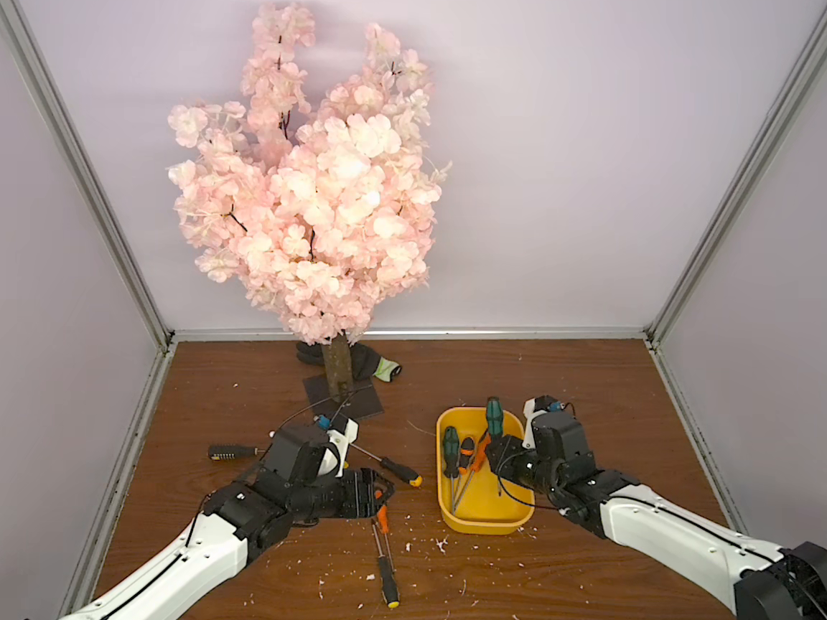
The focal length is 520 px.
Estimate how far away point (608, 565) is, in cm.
88.1
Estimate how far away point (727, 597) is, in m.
0.473
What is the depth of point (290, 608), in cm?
84.5
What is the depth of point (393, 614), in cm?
83.1
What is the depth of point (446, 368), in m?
1.177
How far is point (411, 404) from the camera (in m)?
1.117
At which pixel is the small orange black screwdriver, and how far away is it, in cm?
(465, 451), 100.2 cm
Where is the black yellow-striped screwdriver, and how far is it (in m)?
(392, 595), 0.832 m
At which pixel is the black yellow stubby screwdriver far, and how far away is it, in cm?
(217, 454), 100.4 cm
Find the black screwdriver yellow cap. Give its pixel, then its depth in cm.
(417, 480), 96.6 cm
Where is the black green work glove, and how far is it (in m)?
(367, 364), 1.153 m
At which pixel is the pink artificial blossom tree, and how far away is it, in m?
(321, 212), 0.626 m
